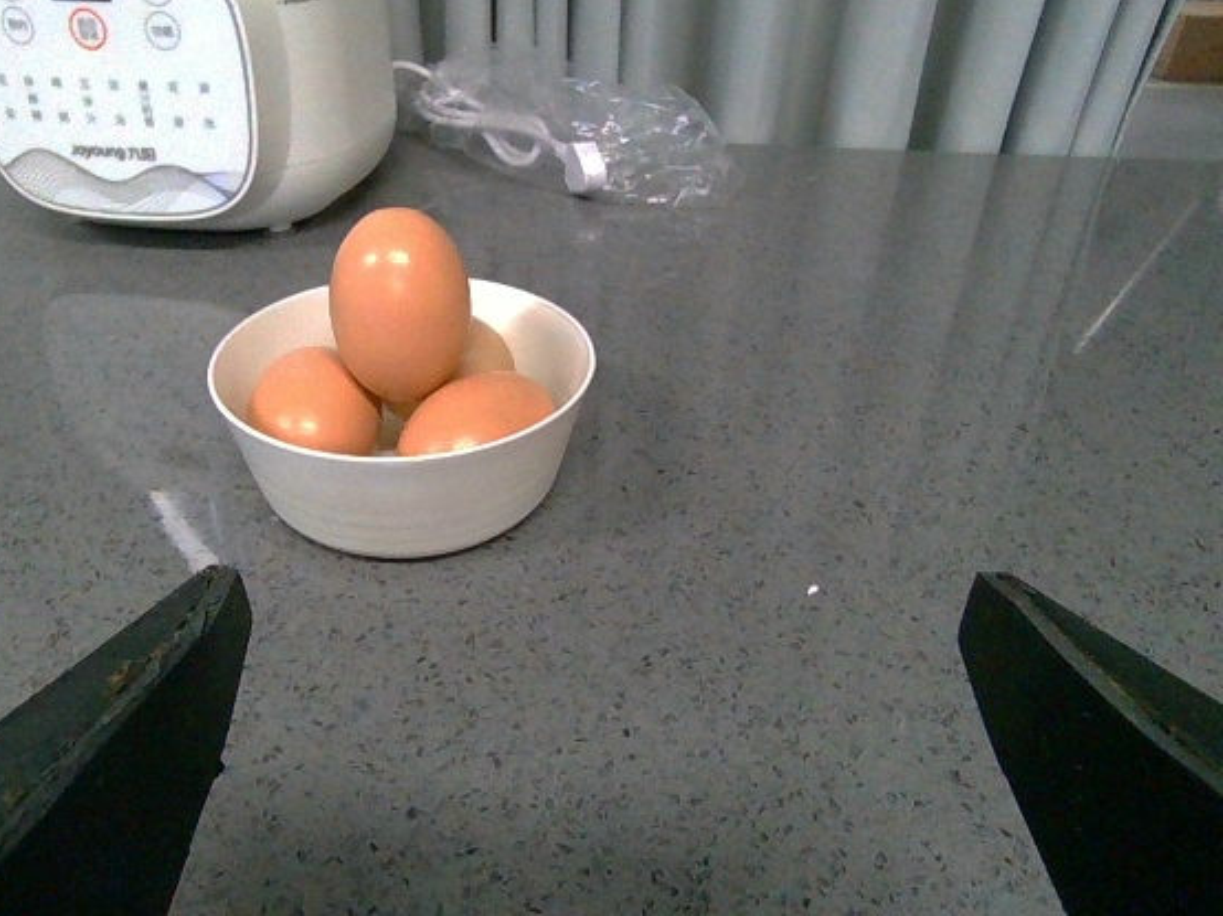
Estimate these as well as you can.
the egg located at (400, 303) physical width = 4.2 centimeters
